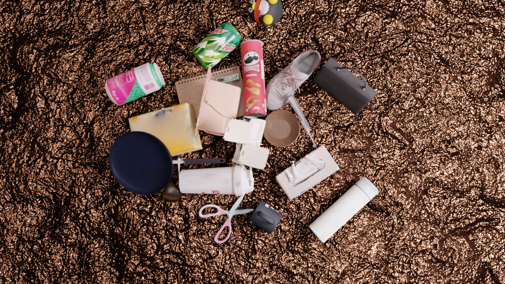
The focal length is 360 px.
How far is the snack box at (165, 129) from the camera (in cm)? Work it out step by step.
Edge pixels: (130, 130), (194, 114)
True size parallel to the image plane: about 20.2 cm
Apparent size = sqrt((194 - 130)^2 + (130 - 114)^2) = 66 px
Distance from the camera = focal length * true size / apparent size = 360 * 20.2 / 66 = 110.2 cm
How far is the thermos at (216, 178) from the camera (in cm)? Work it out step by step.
Edge pixels: (178, 181), (254, 181)
True size parallel to the image plane: about 23.0 cm
Apparent size = 254 - 178 = 76 px
Distance from the camera = focal length * true size / apparent size = 360 * 23.0 / 76 = 108.9 cm
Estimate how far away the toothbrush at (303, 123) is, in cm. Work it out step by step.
Edge pixels: (289, 95), (316, 146)
True size parallel to the image plane: about 17.7 cm
Apparent size = sqrt((316 - 289)^2 + (146 - 95)^2) = 58 px
Distance from the camera = focal length * true size / apparent size = 360 * 17.7 / 58 = 109.9 cm
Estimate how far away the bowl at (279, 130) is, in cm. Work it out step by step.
Edge pixels: (281, 109), (281, 147)
True size parallel to the image plane: about 11.7 cm
Apparent size = 147 - 109 = 38 px
Distance from the camera = focal length * true size / apparent size = 360 * 11.7 / 38 = 110.8 cm
